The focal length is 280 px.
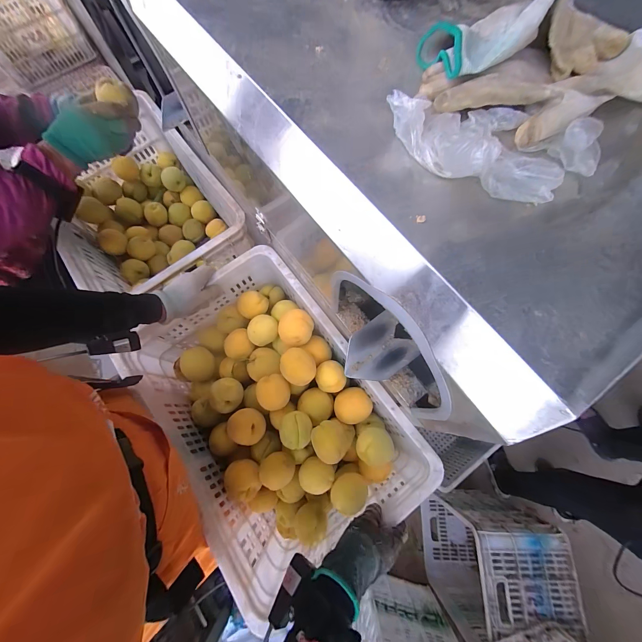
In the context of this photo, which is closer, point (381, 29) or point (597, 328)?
point (597, 328)

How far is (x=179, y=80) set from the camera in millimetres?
404

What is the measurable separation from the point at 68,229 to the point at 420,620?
1661 millimetres

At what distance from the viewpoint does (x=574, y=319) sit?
21.1 centimetres

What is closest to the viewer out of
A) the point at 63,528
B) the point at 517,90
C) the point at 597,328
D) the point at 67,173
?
the point at 63,528

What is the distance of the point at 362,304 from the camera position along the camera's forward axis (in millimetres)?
479

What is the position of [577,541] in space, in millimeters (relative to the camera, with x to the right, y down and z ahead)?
(1450, 1245, 1598)

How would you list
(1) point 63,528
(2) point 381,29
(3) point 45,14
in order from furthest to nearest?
(3) point 45,14, (2) point 381,29, (1) point 63,528

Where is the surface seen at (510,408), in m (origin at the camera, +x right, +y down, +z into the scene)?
(0.143, 0.066, 0.214)

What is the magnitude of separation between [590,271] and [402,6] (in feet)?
1.188

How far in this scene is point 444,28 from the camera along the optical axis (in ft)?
0.886

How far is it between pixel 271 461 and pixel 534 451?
1.711 m

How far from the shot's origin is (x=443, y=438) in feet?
4.022

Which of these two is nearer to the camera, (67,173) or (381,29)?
(381,29)

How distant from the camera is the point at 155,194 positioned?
2.808ft

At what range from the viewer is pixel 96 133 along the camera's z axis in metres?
0.450

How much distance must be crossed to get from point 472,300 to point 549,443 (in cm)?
186.1

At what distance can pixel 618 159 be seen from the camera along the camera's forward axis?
0.257 meters

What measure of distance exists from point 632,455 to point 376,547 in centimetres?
160.3

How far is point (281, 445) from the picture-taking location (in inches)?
22.49

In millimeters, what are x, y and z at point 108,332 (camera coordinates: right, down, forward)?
(-331, 18, 441)

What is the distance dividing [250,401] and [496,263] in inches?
20.26

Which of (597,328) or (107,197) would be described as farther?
(107,197)
